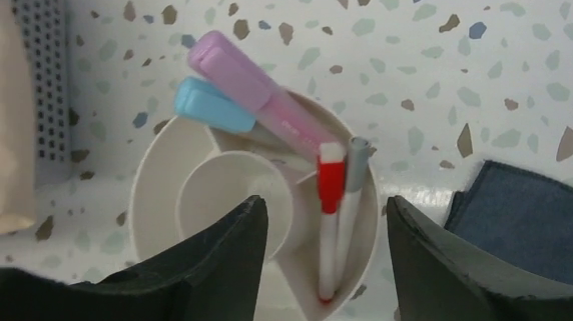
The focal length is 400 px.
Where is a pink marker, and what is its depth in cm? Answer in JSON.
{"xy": [214, 58], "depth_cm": 19.3}
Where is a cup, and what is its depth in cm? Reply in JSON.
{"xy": [230, 176], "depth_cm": 20.8}
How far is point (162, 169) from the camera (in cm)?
24.5
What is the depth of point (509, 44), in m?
0.31
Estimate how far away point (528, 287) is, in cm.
6.5
